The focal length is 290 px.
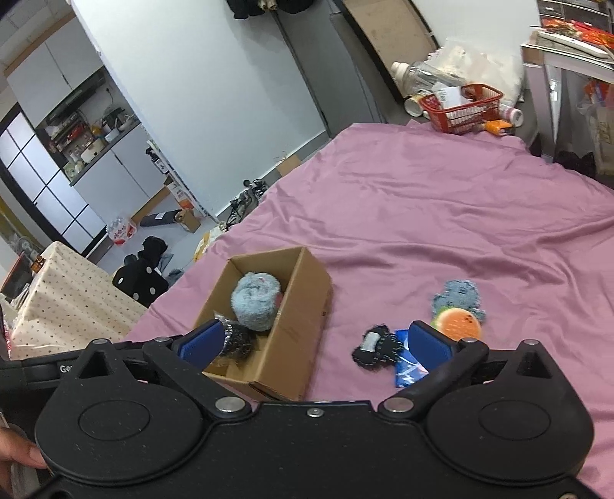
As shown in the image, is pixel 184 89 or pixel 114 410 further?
pixel 184 89

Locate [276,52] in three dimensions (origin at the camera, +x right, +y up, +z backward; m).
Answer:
(-0.230, 1.188, -1.378)

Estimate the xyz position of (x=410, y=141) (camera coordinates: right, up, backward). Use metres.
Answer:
(0.223, 0.263, -0.611)

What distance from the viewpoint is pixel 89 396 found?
46 mm

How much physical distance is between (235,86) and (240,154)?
1.341 feet

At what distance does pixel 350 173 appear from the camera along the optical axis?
0.63m

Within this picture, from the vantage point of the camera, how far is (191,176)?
4.765 ft

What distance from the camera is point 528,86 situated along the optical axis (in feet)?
2.08

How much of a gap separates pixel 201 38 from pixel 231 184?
0.89 m

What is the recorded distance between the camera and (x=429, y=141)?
58.5 cm

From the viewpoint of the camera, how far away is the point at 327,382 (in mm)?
343

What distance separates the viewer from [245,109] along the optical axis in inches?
57.59

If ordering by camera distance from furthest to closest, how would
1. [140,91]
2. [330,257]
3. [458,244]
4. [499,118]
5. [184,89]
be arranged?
1. [184,89]
2. [140,91]
3. [499,118]
4. [330,257]
5. [458,244]

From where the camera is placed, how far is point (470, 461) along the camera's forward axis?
1.40 inches

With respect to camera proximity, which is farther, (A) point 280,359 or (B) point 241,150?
(B) point 241,150

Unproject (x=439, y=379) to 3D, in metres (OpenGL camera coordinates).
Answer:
(0.033, -0.033, -0.065)

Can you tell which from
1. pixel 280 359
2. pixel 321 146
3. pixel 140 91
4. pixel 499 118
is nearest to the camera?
pixel 280 359

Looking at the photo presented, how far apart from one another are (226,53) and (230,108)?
0.33 metres

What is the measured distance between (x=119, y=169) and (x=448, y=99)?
2.61 metres

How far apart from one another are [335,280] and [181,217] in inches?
60.48

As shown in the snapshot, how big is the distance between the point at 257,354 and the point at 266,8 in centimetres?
155.2

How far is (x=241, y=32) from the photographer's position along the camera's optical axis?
120.2cm

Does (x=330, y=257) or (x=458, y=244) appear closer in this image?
(x=458, y=244)
